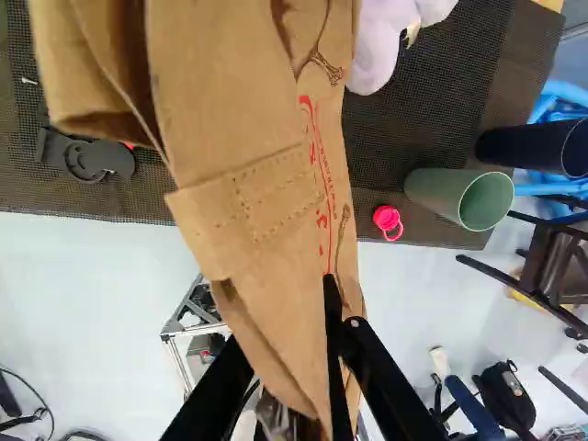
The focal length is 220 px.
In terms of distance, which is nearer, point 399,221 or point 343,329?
point 343,329

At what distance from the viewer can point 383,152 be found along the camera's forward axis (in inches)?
17.59

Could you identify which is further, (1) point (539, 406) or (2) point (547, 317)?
(1) point (539, 406)

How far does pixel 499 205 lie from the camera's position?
335 mm

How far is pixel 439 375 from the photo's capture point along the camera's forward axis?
1.628 meters

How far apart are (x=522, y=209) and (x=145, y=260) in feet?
7.161

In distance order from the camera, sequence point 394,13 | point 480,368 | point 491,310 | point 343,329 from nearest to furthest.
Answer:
point 343,329 < point 394,13 < point 491,310 < point 480,368

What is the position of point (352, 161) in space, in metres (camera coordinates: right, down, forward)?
(0.099, -0.139, 0.444)

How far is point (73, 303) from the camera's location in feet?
3.763

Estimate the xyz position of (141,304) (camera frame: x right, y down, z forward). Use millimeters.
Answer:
(-898, 412, 1200)

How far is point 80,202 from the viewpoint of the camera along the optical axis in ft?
1.334

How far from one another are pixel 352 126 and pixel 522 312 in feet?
7.054

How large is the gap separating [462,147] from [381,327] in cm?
133.0

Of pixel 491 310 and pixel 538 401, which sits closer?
pixel 491 310

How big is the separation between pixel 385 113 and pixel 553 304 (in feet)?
3.741

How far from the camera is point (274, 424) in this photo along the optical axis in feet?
0.262

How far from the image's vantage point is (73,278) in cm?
110.1

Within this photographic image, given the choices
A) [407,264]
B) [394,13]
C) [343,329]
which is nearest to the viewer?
[343,329]

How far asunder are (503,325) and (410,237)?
1849 mm

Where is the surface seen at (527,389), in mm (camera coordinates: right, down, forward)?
(2137, 1514, 1992)

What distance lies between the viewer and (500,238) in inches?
53.78

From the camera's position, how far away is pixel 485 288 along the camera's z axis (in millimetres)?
1491

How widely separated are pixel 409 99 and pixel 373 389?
19.09 inches
